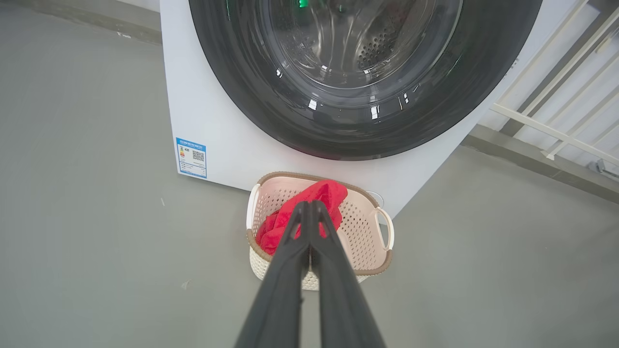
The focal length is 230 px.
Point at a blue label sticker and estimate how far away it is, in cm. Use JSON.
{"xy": [192, 151], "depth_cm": 56.3}
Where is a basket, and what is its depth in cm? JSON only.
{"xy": [280, 185], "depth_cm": 56.6}
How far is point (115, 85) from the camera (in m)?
0.720
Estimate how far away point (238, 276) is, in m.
0.486
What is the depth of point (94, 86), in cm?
67.9
